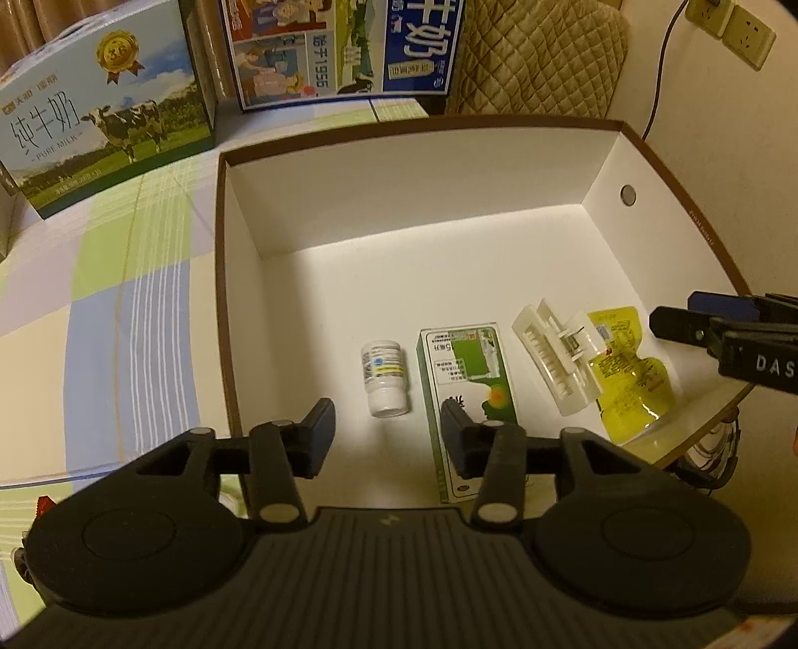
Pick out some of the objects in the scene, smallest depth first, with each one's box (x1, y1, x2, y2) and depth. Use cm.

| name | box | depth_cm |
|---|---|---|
| white plastic clip | [512, 299, 607, 416] | 23.3 |
| green and white box | [417, 323, 517, 503] | 23.6 |
| white pill bottle | [361, 340, 408, 418] | 23.8 |
| yellow plastic packet | [589, 307, 676, 444] | 24.6 |
| white open box | [216, 116, 750, 509] | 31.1 |
| blue milk carton box | [222, 0, 465, 110] | 33.9 |
| brown quilted chair | [446, 0, 628, 117] | 46.7 |

